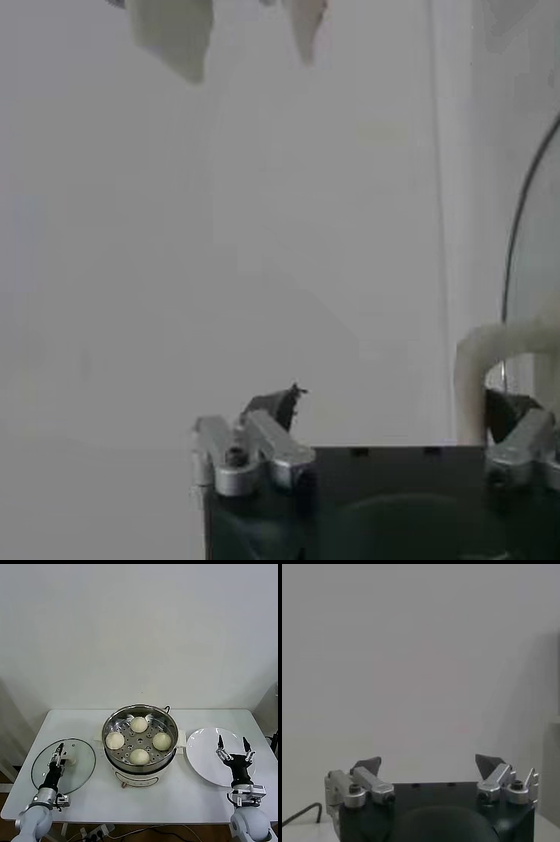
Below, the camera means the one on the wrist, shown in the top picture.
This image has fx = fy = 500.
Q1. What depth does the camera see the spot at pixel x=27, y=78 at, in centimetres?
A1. Roughly 54.0cm.

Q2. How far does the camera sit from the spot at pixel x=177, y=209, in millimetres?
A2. Roughly 533mm.

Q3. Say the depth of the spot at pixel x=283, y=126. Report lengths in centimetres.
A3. Roughly 52.2cm from the viewpoint.

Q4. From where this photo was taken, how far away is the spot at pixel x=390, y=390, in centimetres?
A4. It's 52.7cm away.

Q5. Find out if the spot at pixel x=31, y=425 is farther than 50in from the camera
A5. No

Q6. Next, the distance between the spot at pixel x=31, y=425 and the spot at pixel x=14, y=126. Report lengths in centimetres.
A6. Looks like 29.9cm.

